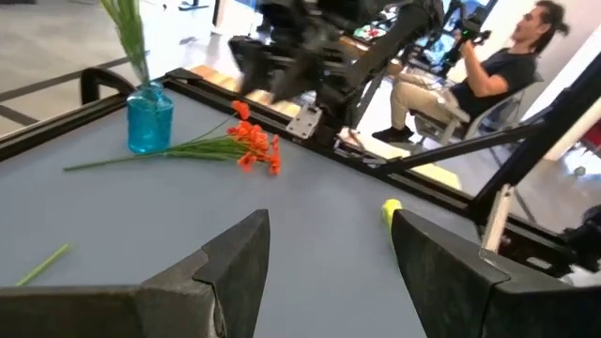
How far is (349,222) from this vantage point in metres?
0.52

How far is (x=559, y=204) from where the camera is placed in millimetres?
2887

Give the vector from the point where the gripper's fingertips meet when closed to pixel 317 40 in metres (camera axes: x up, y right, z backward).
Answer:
(0.186, 0.008, -0.276)

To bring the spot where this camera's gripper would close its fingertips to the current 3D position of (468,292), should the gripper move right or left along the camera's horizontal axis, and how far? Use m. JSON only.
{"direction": "right", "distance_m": 0.025}

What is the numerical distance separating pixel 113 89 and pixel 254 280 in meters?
0.63

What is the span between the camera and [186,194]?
0.45 m

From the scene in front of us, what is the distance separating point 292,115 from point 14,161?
0.50m

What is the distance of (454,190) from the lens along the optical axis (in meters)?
0.69

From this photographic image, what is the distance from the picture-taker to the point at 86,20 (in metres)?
2.88

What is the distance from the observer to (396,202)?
0.56m

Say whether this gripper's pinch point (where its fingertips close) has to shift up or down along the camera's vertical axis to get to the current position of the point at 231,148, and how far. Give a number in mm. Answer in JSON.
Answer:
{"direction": "up", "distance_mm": 59}

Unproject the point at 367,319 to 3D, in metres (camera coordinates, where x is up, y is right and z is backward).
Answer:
(-0.186, 0.080, -0.380)

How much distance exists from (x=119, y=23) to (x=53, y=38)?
2816 millimetres

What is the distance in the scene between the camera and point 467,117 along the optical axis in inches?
83.33

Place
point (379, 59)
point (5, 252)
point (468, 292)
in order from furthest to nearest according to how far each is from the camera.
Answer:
point (379, 59) > point (5, 252) > point (468, 292)

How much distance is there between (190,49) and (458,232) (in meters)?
3.30

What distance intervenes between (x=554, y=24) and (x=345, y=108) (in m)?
2.16

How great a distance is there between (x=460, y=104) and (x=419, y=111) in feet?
0.92

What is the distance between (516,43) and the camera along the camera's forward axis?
2070 millimetres

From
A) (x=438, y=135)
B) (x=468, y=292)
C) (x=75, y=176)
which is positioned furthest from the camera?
(x=438, y=135)

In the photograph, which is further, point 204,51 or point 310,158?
point 204,51

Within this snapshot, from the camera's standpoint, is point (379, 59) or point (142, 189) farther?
point (379, 59)

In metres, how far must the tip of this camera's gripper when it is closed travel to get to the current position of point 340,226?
0.40

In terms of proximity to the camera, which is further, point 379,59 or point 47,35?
point 47,35

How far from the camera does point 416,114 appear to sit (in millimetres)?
2301

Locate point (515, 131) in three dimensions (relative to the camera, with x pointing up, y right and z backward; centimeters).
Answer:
(7.2, 38.3, -54.6)

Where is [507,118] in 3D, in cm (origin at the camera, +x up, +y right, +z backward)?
(70.1, 269.4, -398.3)
